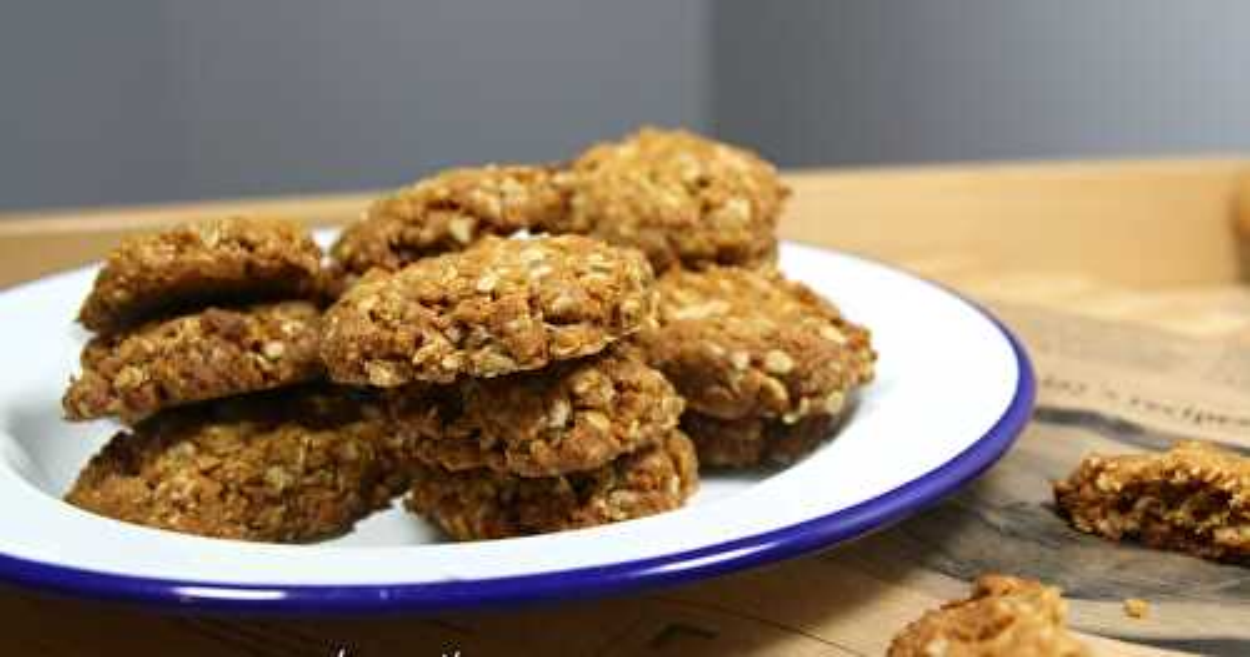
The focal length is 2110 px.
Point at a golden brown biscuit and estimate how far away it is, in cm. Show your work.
Pixel: (248, 468)
Endpoints: (73, 485), (393, 455)
Size in pixels = √((393 - 73)² + (485 - 455)²) = 321 px
Physical size ≈ 6.6 cm
Depth = focal length × physical size / size in pixels = 2110 × 6.6 / 321 = 43.4 cm
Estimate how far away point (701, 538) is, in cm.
36.5
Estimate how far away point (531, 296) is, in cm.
38.2
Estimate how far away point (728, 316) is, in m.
0.45
